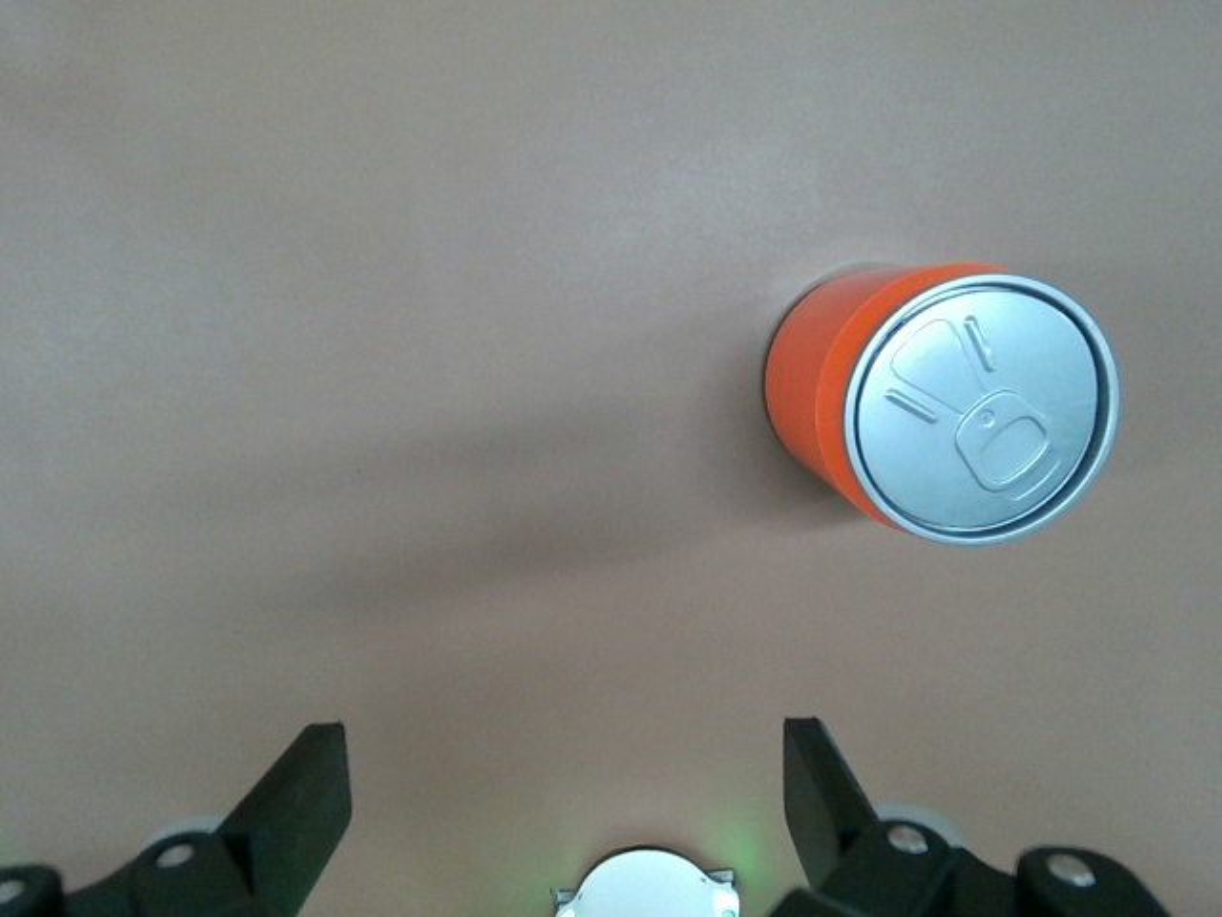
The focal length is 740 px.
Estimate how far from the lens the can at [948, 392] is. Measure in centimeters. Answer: 43.2 centimeters
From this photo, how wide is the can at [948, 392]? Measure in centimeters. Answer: 16.7 centimeters
